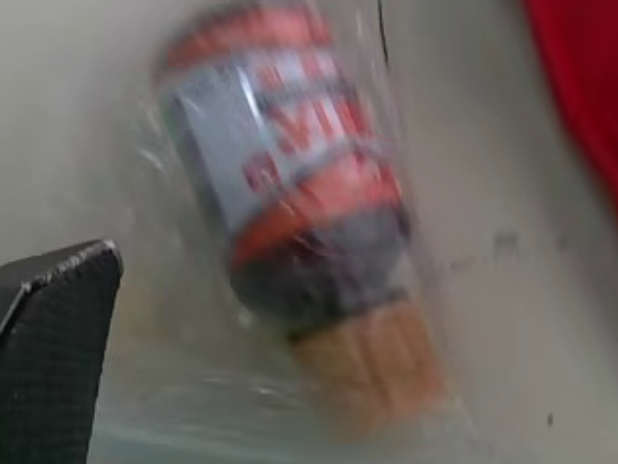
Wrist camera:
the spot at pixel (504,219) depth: 13 cm
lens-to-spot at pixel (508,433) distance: 12 cm
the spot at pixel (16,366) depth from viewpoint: 7 cm
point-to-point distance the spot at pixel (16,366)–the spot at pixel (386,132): 8 cm
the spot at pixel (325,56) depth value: 13 cm
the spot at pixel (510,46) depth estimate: 14 cm
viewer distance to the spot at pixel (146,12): 14 cm
